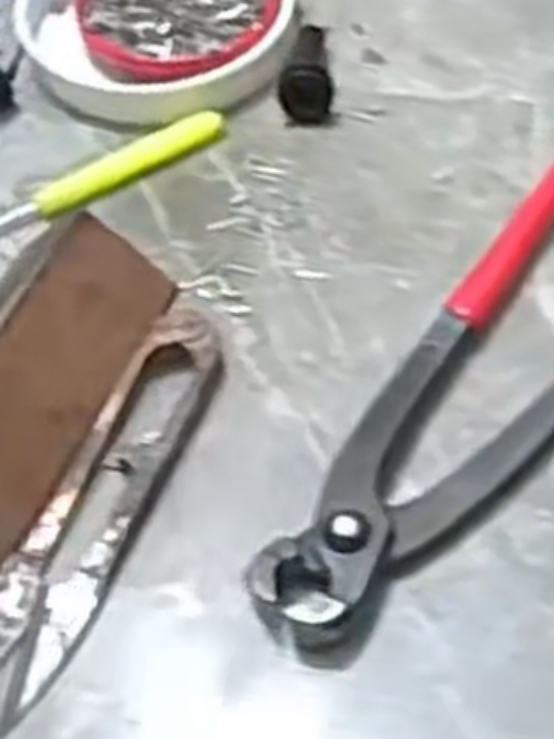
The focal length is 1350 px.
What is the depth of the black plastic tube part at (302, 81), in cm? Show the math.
Edges: (315, 25), (299, 123)
Real span ≈ 3.2 cm
Span in pixels = √((315 - 299)² + (123 - 25)²) = 99 px
Distance from the camera = focal length × real span / span in pixels = 1350 × 3.2 / 99 = 43.6 cm
